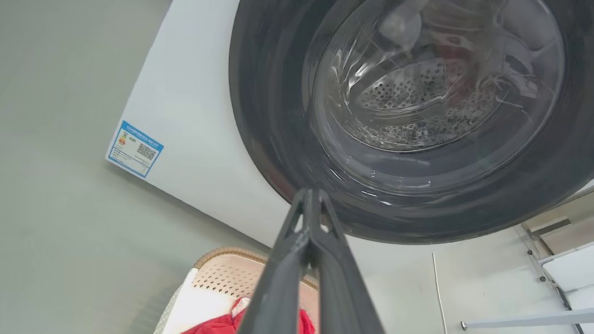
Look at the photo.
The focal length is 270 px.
Prompt: How much more distant from the viewpoint is the spot at (124, 214) than the spot at (319, 75)?
Response: 14.9 cm

Prompt: Is distance camera to the spot at (205, 94) smaller than 61 cm? Yes or no?
Response: Yes

Prompt: How much farther away does the spot at (451, 96) sit than the spot at (417, 19)?
Response: 6.1 cm

Prompt: What is the depth value of the spot at (564, 54)?
Response: 28.1 cm

Prompt: Distance from the spot at (328, 101) to the spot at (205, 94)?
Response: 17.1 cm

Prompt: what is distance of the spot at (328, 101) to the camera
Response: 37.9 cm

Prompt: Judging from the image, how far is the spot at (319, 75) from the spot at (564, 54)?
Response: 27.2 cm

